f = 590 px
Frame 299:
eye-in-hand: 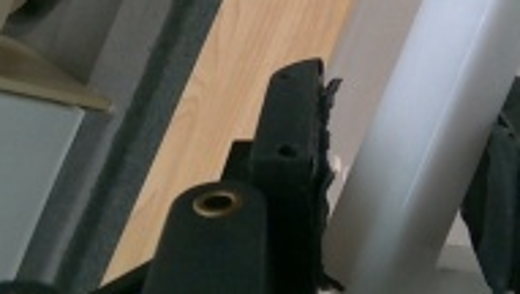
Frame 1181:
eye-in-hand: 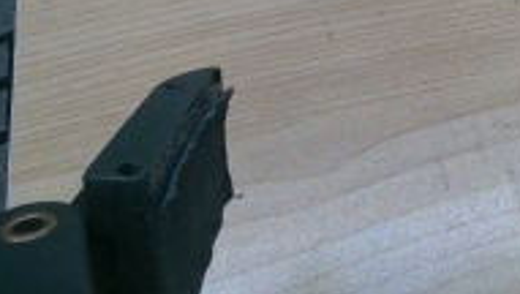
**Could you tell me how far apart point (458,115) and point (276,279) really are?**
~0.07 metres

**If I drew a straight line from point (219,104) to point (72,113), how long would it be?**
~0.11 metres

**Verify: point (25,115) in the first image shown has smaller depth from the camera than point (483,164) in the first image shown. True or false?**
False

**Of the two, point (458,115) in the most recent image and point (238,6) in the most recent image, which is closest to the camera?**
Point (458,115) in the most recent image

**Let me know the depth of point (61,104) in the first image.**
~1.46 metres

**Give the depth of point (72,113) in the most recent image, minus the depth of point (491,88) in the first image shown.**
0.11 metres

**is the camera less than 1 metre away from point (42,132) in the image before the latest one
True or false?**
False

